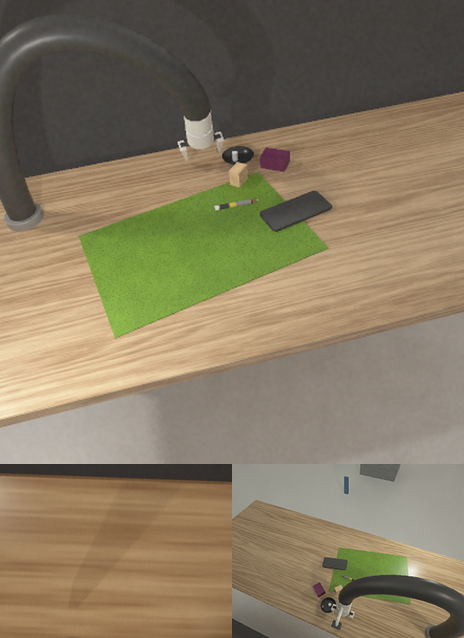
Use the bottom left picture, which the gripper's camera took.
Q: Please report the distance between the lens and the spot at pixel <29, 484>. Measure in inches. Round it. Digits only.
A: 4
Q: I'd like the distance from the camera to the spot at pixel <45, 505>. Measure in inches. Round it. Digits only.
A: 4
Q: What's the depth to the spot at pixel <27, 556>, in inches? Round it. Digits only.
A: 5
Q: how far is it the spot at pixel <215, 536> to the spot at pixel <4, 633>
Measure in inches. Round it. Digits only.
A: 5
